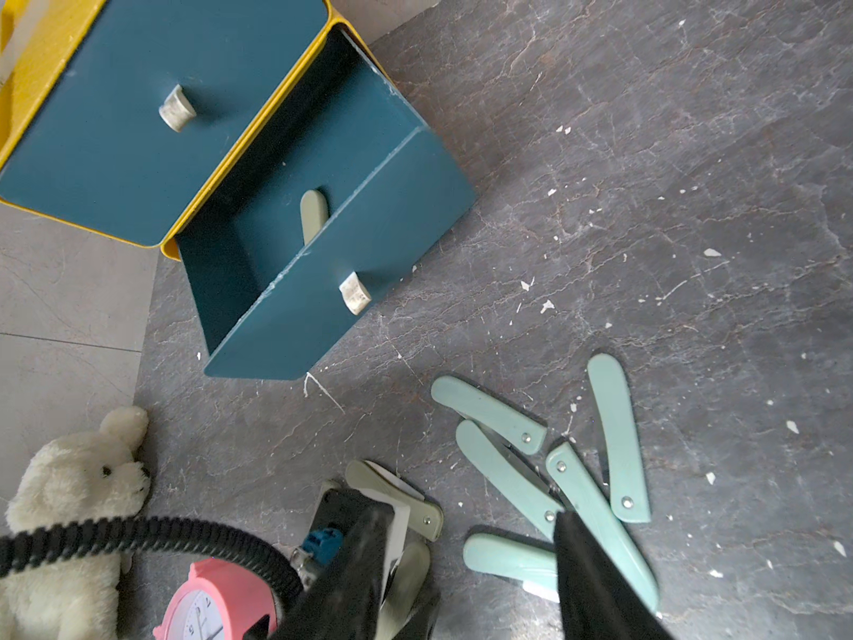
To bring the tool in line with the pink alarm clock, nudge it left.
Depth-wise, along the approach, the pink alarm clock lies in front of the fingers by 11.2 cm.
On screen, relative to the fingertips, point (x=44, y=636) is lower.
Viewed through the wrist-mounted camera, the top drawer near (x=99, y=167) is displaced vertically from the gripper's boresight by 7.0 cm up.
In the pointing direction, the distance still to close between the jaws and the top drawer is 14.7 cm.
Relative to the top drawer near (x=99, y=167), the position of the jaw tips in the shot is lower.
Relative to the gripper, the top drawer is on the left.
